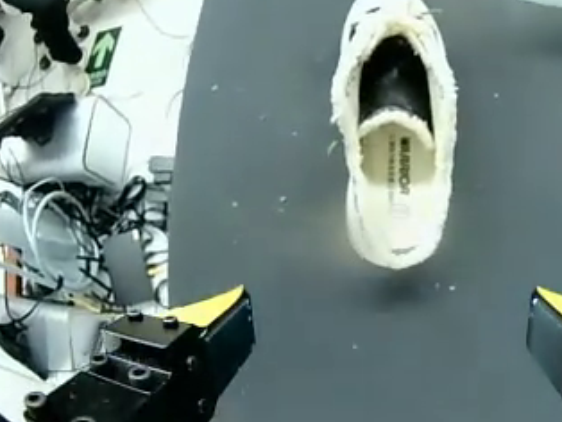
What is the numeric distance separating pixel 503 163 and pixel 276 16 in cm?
28.3

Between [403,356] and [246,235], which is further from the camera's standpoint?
[246,235]

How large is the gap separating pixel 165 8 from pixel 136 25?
14.2cm

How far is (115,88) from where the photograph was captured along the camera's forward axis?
130.7cm

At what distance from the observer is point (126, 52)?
1350 millimetres

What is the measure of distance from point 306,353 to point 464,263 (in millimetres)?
153

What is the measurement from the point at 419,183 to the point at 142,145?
107.8cm

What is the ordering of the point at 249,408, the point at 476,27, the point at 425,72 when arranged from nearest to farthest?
the point at 425,72 < the point at 249,408 < the point at 476,27

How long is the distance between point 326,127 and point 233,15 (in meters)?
0.182

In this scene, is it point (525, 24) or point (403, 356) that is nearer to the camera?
point (403, 356)

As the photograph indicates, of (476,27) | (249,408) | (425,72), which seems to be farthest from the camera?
(476,27)

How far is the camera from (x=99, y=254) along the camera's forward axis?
40.48 inches

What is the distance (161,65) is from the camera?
51.00 inches

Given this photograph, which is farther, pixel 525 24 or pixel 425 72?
pixel 525 24

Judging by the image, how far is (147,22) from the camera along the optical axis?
137.1 centimetres

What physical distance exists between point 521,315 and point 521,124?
18.5 cm

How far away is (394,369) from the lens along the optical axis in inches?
11.18

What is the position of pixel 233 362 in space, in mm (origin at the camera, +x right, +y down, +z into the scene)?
(-18, 49, 118)

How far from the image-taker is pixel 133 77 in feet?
4.277

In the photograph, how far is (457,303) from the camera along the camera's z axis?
28.4 centimetres

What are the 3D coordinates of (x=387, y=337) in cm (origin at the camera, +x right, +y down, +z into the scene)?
(8.1, 10.5, 29.1)

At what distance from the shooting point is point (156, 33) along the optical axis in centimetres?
134.6

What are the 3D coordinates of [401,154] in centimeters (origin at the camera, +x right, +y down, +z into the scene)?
(9.6, -4.5, 29.1)
